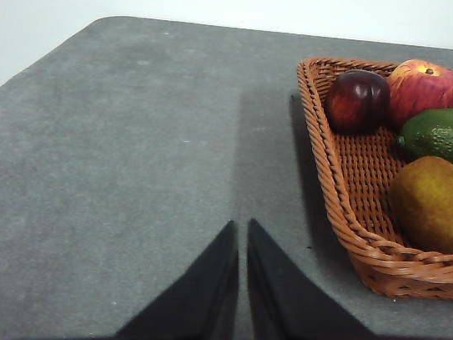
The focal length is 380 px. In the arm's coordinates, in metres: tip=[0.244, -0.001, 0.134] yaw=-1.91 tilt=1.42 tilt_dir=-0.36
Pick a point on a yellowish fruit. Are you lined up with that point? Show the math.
Yellowish fruit: at (442, 205)
Spot straight below the gripper: below the image
Error right in the image ≈ 0.134 m
Error up in the image ≈ 0.102 m
Image right, in the arm's axes = (cos(yaw), sin(yaw)) = (cos(-1.91), sin(-1.91)) = (-0.333, -0.943)
Image up, in the arm's axes = (-sin(yaw), cos(yaw)) = (0.943, -0.333)
Move = error right × image right + error up × image up = 0.134 × (-0.333, -0.943) + 0.102 × (0.943, -0.333) = (0.052, -0.160) m
New position = tip + move = (0.244, -0.001) + (0.052, -0.160) = (0.296, -0.161) m
Distance to move = √(0.052² + (-0.160)²) = 0.168 m
Lined up (within 0.02 m)? 0.168 ≥ 0.02, so no
